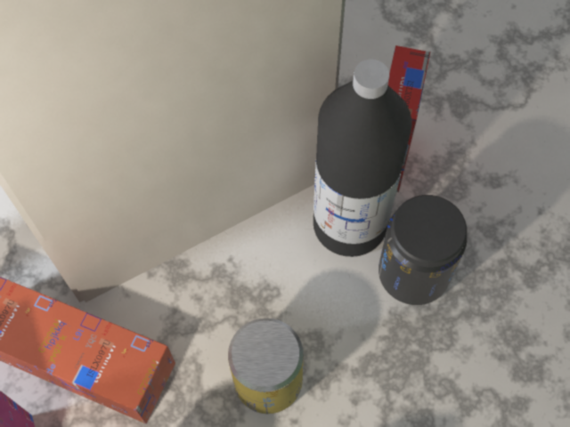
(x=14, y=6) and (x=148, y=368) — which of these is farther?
(x=148, y=368)

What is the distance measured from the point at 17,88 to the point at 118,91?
0.089 meters

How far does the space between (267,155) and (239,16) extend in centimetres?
24.9

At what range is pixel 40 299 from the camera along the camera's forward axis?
0.927 m

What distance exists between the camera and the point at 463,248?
0.903 meters

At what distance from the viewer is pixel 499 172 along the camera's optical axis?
1.063 metres

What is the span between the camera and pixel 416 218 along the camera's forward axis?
2.945ft

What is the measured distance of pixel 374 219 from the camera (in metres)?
0.932

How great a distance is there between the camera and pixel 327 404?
0.948m

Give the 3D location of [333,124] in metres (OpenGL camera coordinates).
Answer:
(0.044, 0.081, -0.802)

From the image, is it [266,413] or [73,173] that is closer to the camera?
[73,173]

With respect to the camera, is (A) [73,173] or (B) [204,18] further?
(A) [73,173]

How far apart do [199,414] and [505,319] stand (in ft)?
1.162

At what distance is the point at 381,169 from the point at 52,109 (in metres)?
0.310

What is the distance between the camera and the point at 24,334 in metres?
0.911

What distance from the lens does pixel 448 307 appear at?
992 millimetres

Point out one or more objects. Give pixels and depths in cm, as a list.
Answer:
- can (266, 365): 85.4 cm
- bottle (359, 161): 80.7 cm

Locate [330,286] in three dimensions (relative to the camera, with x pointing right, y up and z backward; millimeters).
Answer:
(52, -84, -1003)
